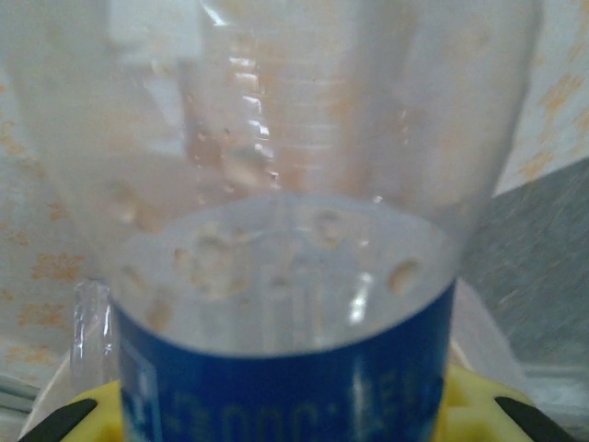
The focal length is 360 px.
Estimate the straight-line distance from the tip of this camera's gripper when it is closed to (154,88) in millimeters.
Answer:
276

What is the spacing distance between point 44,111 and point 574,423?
1.820ft

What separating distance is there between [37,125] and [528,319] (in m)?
0.570

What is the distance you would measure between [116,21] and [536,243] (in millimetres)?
566

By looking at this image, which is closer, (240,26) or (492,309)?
(240,26)

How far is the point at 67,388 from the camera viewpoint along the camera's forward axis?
0.754 feet

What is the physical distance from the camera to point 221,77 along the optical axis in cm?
30.6

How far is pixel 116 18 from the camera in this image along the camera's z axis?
0.262 m

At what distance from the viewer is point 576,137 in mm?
534

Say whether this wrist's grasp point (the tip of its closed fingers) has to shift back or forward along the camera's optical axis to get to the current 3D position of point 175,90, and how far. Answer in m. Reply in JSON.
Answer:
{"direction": "forward", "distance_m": 0.210}

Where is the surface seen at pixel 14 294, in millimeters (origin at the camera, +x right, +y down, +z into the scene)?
(-317, 83, 411)

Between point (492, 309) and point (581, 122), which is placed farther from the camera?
point (581, 122)

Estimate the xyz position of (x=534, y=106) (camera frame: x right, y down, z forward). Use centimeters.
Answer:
(31.2, -14.8, 45.8)

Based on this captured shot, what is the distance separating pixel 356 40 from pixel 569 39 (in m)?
0.262

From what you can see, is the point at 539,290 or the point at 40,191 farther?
the point at 539,290

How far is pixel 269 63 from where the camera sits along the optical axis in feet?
1.018

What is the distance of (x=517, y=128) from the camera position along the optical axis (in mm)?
479

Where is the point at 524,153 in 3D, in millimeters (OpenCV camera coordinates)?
(339, -99, 520)

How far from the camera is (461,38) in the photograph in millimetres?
373

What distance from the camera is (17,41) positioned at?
0.255m

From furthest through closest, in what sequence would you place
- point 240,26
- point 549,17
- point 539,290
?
point 539,290 > point 549,17 > point 240,26

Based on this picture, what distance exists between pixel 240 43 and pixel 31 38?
0.150 m

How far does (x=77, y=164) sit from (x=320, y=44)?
0.792ft

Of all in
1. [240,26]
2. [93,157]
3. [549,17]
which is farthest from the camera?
[549,17]

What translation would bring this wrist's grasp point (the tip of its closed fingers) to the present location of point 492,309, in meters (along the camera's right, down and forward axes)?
(0.265, 0.081, 0.377)

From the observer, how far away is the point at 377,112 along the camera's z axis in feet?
1.259

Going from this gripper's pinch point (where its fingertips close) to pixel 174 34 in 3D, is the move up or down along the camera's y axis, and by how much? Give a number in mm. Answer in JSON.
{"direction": "up", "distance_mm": 180}
